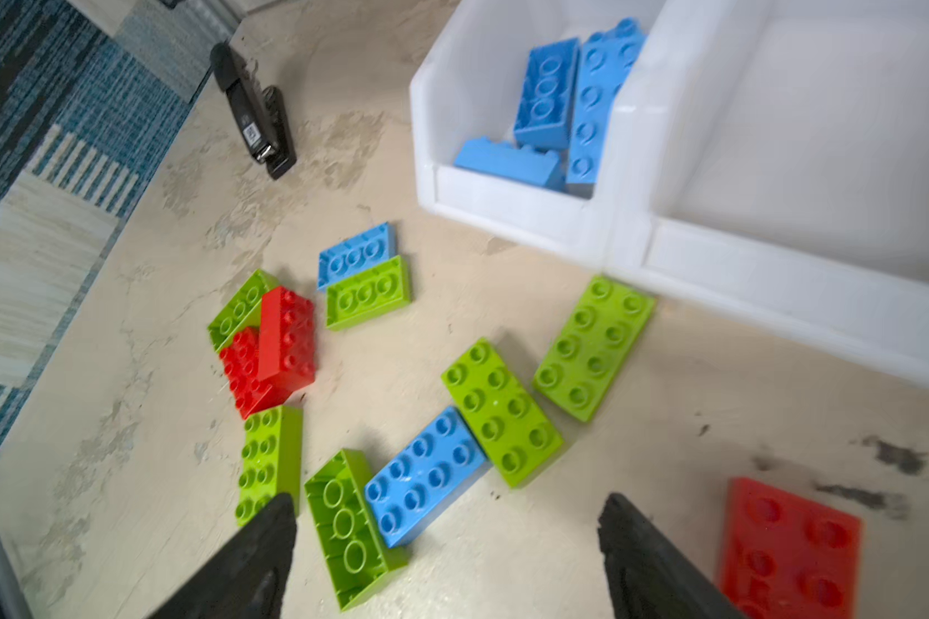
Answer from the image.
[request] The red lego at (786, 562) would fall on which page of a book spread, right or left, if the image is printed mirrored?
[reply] left
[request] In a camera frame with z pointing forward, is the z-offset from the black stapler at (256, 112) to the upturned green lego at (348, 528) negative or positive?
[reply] negative
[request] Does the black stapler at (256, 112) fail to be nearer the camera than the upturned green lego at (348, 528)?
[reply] yes
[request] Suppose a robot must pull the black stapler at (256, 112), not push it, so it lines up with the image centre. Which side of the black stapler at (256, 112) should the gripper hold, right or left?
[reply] right
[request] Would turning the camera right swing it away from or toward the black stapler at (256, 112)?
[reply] away from
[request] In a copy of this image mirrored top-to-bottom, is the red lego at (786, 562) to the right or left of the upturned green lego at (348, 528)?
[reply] right
